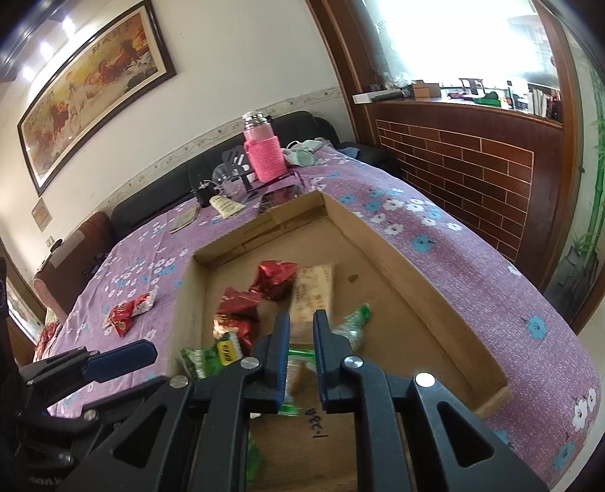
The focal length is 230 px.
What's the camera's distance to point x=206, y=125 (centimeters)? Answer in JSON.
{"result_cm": 146.9}
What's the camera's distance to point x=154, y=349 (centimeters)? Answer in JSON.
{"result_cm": 12.5}
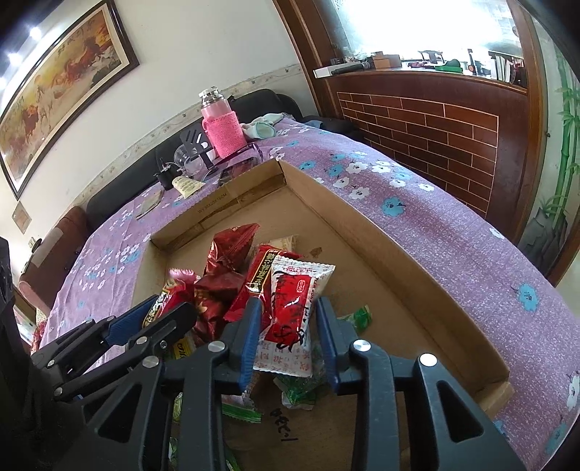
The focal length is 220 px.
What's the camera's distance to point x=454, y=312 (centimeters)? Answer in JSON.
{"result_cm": 7.8}
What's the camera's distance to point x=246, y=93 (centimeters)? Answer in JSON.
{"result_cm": 141.8}
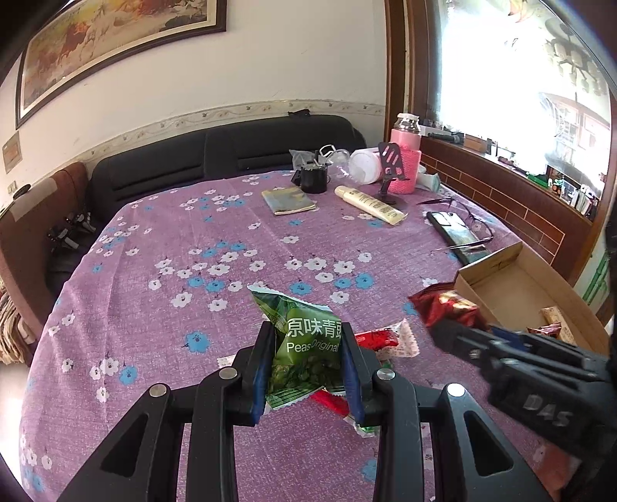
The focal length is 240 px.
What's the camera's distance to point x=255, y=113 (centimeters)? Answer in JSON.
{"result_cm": 133.4}
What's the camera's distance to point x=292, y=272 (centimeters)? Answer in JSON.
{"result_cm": 28.5}
